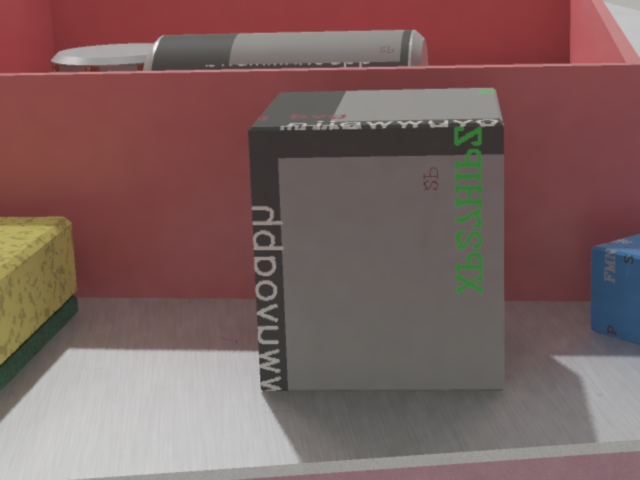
If you measured straight from the box seen at (379, 240) to the point at (212, 23) with a ruler, what would you get? Roughly is fine. Answer in a sentence.
The estimated distance from the point at (212, 23) to the box seen at (379, 240) is 0.71 metres.
Looking at this photo, what's the depth of the box seen at (379, 240)? Roughly is fine. Answer in a sentence.
The distance from the camera to the box seen at (379, 240) is 0.36 metres.
How long would a straight line from the point at (186, 27) to the point at (535, 139) be? Roughly is fine. Answer in a sentence.
The vector from the point at (186, 27) to the point at (535, 139) has a length of 0.65 metres.
